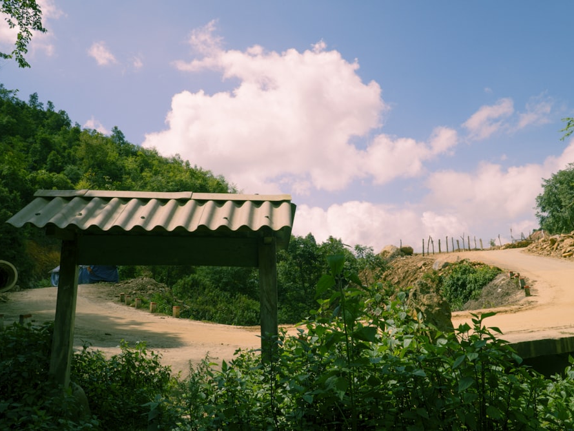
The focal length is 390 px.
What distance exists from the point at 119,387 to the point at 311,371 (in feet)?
10.9

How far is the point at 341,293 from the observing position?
6.23ft

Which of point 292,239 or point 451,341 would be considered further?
point 292,239

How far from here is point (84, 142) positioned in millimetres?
47788

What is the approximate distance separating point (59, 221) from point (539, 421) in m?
3.65

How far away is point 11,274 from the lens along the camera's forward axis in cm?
1279

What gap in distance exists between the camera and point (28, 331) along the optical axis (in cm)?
429

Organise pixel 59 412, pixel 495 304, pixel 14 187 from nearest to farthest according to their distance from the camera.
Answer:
pixel 59 412 < pixel 495 304 < pixel 14 187

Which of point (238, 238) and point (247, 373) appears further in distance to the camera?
point (238, 238)

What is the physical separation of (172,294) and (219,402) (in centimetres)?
1846

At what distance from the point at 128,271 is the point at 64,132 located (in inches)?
1502

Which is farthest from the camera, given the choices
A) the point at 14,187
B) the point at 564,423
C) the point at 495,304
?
the point at 14,187

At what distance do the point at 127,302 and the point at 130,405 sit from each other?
48.3 ft

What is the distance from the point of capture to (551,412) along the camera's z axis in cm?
242

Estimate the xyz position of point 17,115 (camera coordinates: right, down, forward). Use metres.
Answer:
(-29.07, -10.74, 43.13)

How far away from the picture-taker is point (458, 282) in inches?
734

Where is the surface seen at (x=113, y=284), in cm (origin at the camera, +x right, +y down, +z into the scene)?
(-911, 363, 2085)

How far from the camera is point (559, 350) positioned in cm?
594

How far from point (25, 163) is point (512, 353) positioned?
20726mm

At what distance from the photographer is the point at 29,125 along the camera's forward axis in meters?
46.6

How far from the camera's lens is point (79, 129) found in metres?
57.7

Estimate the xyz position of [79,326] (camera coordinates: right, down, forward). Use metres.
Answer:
(-6.06, 3.25, 11.65)

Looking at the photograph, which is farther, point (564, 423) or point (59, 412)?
point (59, 412)
